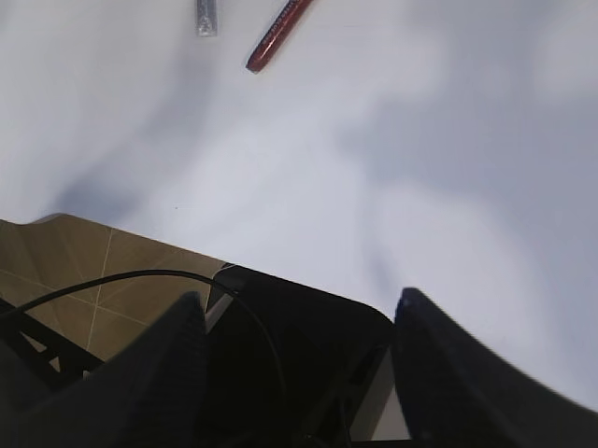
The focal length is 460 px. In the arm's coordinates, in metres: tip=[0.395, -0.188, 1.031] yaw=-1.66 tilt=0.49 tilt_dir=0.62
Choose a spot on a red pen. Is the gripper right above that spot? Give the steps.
Red pen: at (285, 22)
Spot straight below the gripper: (392, 219)
Offset right in the image ≈ -0.088 m
Offset up in the image ≈ 0.157 m
Image right, in the arm's axes = (cos(yaw), sin(yaw)) = (cos(-1.66), sin(-1.66)) = (-0.089, -0.996)
Image up, in the arm's axes = (-sin(yaw), cos(yaw)) = (0.996, -0.089)
Move = offset right × image right + offset up × image up = -0.088 × (-0.089, -0.996) + 0.157 × (0.996, -0.089) = (0.164, 0.074) m
New position = tip + move = (0.395, -0.188) + (0.164, 0.074) = (0.559, -0.114) m
Distance to move = √(0.164² + 0.074²) = 0.180 m
Lined up (within 0.02 m)? 0.180 ≥ 0.02, so no
